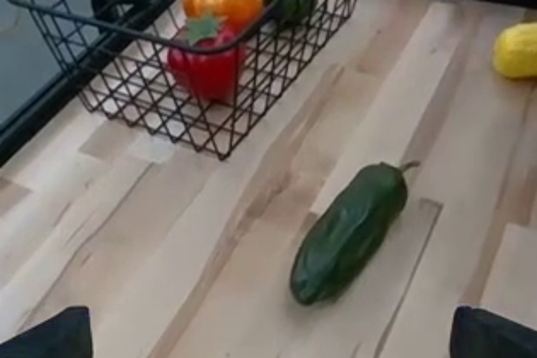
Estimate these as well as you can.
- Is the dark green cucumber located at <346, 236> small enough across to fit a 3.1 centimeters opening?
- No
